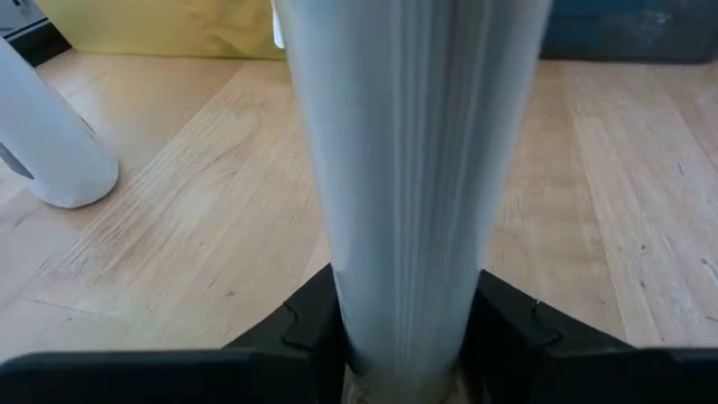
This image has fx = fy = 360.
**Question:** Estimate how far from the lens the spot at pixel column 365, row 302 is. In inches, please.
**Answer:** Its depth is about 2.7 inches.

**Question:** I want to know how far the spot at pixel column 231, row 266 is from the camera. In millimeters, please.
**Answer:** 135 millimeters.

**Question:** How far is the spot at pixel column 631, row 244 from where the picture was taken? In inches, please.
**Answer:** It's 5.0 inches away.

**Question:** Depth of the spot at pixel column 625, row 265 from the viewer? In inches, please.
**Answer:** About 4.8 inches from the camera.

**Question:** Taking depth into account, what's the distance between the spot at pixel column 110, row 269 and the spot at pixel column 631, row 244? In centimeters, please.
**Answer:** Best guess: 19.3 centimeters.

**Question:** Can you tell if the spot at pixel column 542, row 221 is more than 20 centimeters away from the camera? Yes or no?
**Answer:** No

